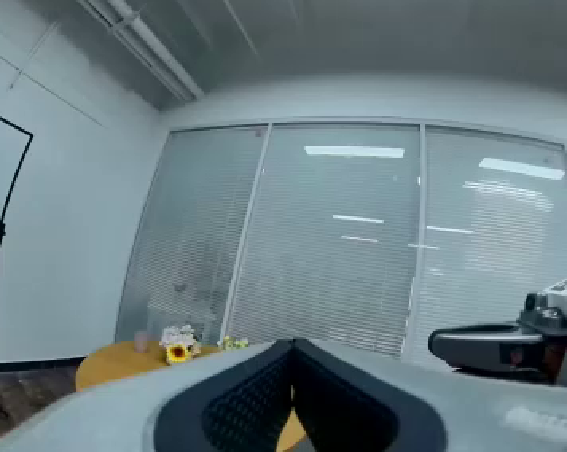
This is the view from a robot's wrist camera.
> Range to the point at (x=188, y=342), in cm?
106.4 centimeters
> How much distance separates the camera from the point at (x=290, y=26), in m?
2.144 meters
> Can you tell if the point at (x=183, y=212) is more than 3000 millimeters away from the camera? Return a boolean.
false
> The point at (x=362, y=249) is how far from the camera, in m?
1.408 meters
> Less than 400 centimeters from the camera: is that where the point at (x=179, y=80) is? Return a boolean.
true
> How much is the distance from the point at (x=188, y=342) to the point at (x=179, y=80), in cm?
232.2 centimeters
